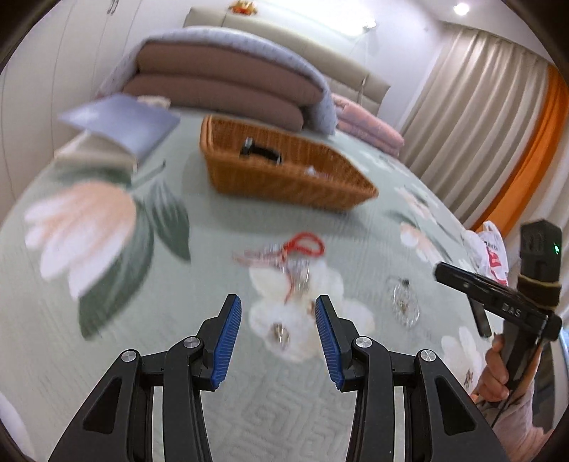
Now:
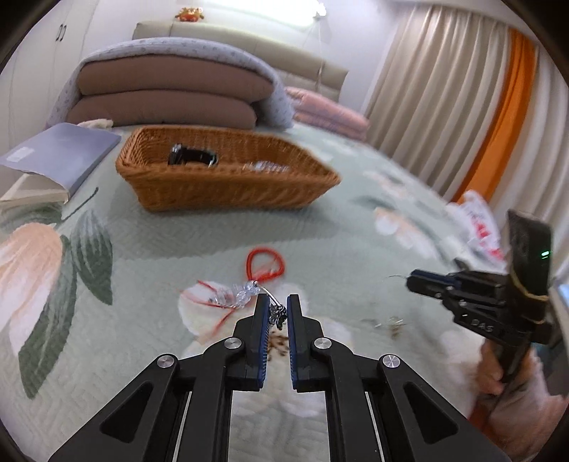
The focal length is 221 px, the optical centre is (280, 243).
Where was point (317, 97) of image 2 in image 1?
[359, 108]
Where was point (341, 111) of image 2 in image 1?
[380, 125]
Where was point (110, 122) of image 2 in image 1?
[168, 102]
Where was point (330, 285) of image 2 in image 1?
[362, 277]
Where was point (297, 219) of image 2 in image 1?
[338, 220]
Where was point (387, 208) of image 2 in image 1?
[411, 224]
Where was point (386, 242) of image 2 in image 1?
[407, 253]
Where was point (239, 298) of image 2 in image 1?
[296, 273]
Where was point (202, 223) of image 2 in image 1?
[265, 210]
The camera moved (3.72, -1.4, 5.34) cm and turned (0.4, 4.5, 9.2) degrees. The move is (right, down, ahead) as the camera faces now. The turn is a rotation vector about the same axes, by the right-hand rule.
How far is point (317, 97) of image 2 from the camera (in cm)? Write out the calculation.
Same point in image 1: (359, 108)
Lens distortion: too large to triangulate
Depth by eye ~ 115.7 cm
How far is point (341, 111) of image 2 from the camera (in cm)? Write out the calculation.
Same point in image 1: (380, 125)
Lens distortion: too large to triangulate
Depth by eye ~ 124.7 cm
